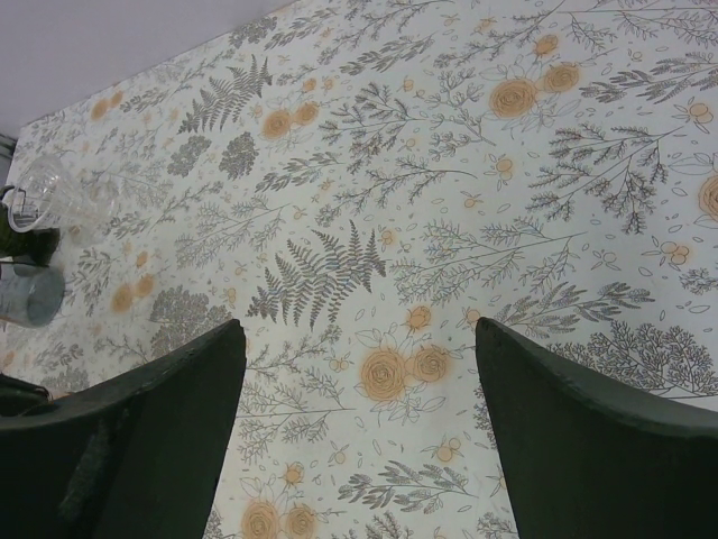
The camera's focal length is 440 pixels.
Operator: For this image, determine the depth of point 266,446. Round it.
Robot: About 40 centimeters
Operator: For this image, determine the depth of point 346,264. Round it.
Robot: About 41 centimeters
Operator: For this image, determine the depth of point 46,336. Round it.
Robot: About 59 centimeters
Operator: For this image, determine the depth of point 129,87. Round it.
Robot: About 68 centimeters
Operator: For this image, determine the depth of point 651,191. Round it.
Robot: About 31 centimeters
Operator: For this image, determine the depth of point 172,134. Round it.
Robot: About 59 centimeters
